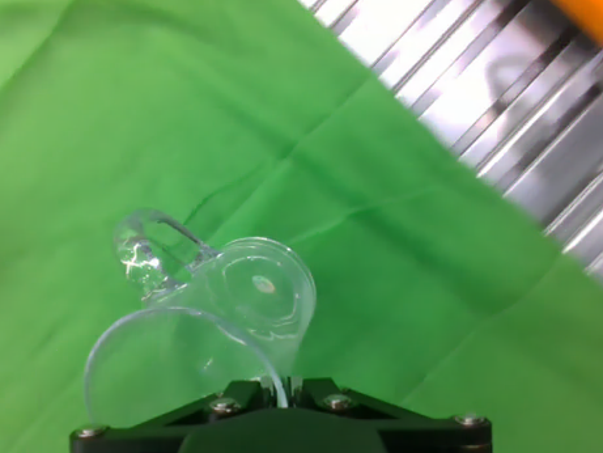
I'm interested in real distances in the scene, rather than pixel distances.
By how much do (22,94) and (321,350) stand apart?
277 mm

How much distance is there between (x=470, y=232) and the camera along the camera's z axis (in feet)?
1.354

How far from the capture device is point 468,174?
0.412 metres

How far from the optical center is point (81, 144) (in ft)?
1.367

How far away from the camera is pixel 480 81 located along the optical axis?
1.351 ft

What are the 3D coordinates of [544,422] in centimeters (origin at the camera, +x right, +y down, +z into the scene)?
(16.9, 13.6, 41.7)

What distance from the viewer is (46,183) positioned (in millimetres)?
419

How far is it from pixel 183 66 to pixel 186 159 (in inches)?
2.53

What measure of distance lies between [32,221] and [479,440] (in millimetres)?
381

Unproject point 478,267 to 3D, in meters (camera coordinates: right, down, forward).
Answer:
(0.123, 0.029, 0.414)

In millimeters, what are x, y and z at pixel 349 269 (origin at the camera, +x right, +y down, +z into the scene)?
(34, 30, 417)

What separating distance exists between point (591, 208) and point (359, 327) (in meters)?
0.181

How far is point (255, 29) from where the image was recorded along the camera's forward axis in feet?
1.335

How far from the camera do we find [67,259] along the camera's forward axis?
1.388 feet

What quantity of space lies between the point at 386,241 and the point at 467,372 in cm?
10.8

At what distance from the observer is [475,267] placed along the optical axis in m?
0.414

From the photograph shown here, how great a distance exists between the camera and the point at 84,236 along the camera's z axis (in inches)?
16.60

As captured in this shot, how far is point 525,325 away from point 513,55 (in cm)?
18.6
